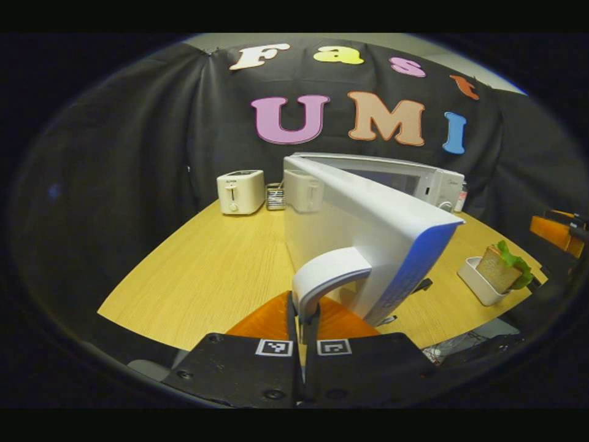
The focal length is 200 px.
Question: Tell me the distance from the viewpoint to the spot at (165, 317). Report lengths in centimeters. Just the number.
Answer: 22.9

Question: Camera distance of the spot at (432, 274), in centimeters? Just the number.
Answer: 33.4

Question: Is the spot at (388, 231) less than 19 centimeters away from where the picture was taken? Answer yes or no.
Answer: yes

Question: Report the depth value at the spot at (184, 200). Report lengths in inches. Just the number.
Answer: 32.2

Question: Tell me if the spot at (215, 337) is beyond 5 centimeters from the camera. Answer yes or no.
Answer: yes

